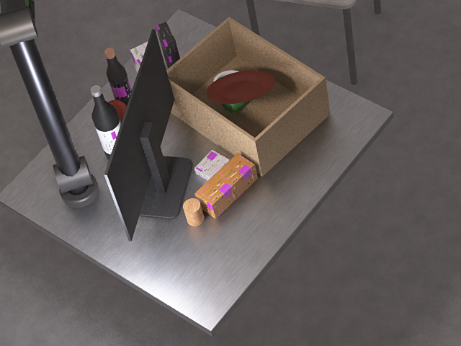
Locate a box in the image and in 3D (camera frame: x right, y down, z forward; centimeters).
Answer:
(226, 185), at (-1.1, 3.6, 380.7)

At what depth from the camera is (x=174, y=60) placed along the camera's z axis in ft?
13.402

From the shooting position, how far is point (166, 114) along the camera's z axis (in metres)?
3.919

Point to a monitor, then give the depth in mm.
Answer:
(140,152), 3710 mm

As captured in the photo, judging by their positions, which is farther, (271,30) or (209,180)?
(271,30)

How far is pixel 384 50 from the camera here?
5276mm

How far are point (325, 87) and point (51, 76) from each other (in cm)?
186.5

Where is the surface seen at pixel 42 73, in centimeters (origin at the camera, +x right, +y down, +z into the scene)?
(-50.6, -26.6, 354.7)

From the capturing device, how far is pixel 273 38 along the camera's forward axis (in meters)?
5.398

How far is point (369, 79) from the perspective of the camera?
5197 mm

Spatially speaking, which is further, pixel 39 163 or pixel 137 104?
pixel 39 163

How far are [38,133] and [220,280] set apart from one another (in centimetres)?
179.9

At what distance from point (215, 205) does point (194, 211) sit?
66mm

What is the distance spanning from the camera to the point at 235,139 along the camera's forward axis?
3.856 meters

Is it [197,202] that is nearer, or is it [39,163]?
[197,202]

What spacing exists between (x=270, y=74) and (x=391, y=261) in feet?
3.459

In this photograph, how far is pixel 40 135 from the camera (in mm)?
5272

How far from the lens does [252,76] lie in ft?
13.049

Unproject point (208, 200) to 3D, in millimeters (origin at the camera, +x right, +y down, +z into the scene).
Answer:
(-63, 79, 3784)
